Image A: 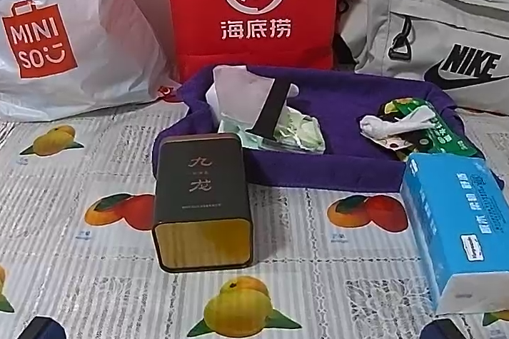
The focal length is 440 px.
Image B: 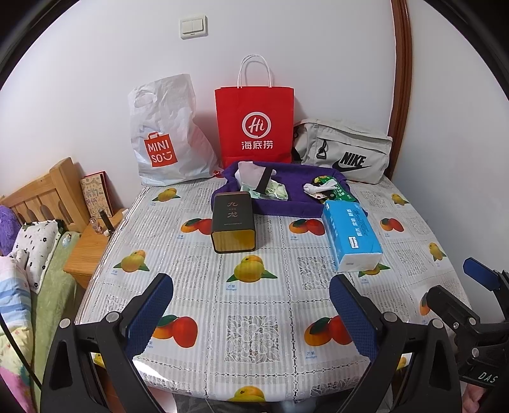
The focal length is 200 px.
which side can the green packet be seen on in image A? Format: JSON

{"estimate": "right"}

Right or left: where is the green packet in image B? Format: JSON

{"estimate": "right"}

